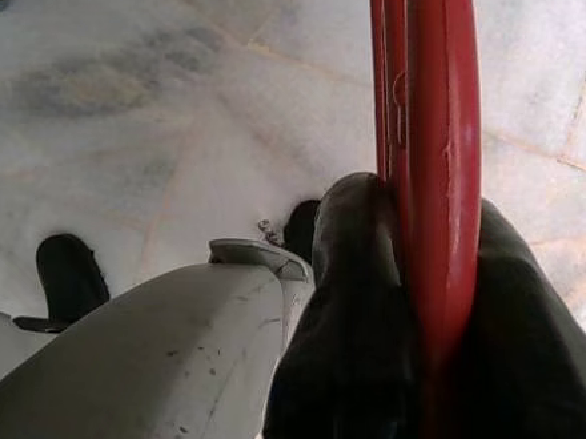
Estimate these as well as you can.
1. how far apart the tiled floor at pixel (147,84) and pixel (280,264)
(Unit: cm) Roughly is fine. Answer in a sentence.
The segment joining the tiled floor at pixel (147,84) and pixel (280,264) has a length of 35 cm.
2. how far apart pixel (430,257) and pixel (9,104)
(Unit: cm) Roughly is fine. Answer in a sentence.
The segment joining pixel (430,257) and pixel (9,104) has a length of 71 cm.
3. how far apart pixel (25,178) and pixel (444,317)
(Unit: cm) Roughly is fine. Answer in a sentence.
The segment joining pixel (25,178) and pixel (444,317) has a length of 69 cm.
4. how far apart pixel (164,189) and pixel (187,53)
(Unit: cm) Roughly is fine. Answer in a sentence.
The segment joining pixel (164,189) and pixel (187,53) has a length of 16 cm.
5. How far does pixel (444,317) lie from the point of view of this shot (cm)? Roughly is fine. Answer in a sentence.
Measured from the camera, pixel (444,317) is 6 cm away.
6. What is the distance between the camera and the tiled floor at pixel (147,84) (cm)? Roughly is fine. Answer in a sentence.
From the look of it, the tiled floor at pixel (147,84) is 64 cm from the camera.
